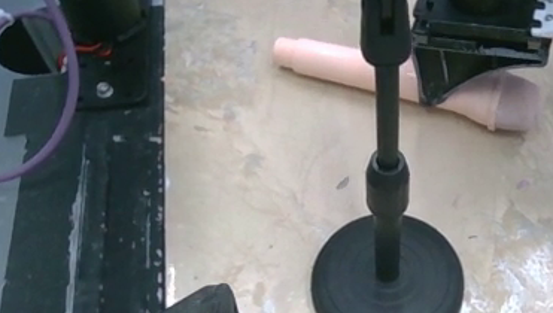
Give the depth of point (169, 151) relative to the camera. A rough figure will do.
563 mm.
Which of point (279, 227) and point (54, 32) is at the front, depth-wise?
Point (279, 227).
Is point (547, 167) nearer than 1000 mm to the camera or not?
Yes.
